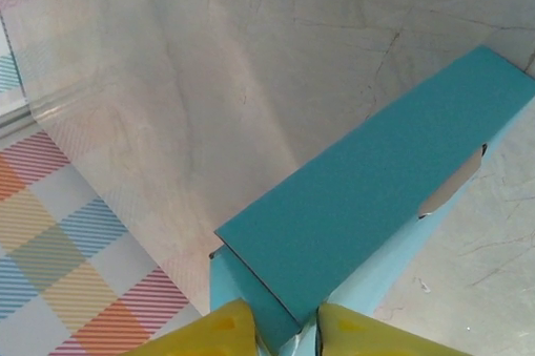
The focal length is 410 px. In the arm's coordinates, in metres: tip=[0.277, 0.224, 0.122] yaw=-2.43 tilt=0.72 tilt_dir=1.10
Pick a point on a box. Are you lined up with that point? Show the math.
Box: pixel (373, 197)
Spot straight below the gripper: (290, 324)
Offset right in the image ≈ 0.000 m
Offset up in the image ≈ 0.015 m
Image right, in the arm's axes = (cos(yaw), sin(yaw)) = (cos(-2.43), sin(-2.43)) = (-0.757, -0.653)
Image up, in the arm's axes = (-sin(yaw), cos(yaw)) = (0.653, -0.757)
Move = offset right × image right + offset up × image up = 0.000 × (-0.757, -0.653) + 0.015 × (0.653, -0.757) = (0.010, -0.011) m
Goal = tip + move = (0.277, 0.224) + (0.010, -0.011) = (0.287, 0.213) m
Distance to move = √(0.010² + (-0.011)²) = 0.015 m
Lined up (within 0.02 m)? 0.015 < 0.02, so yes
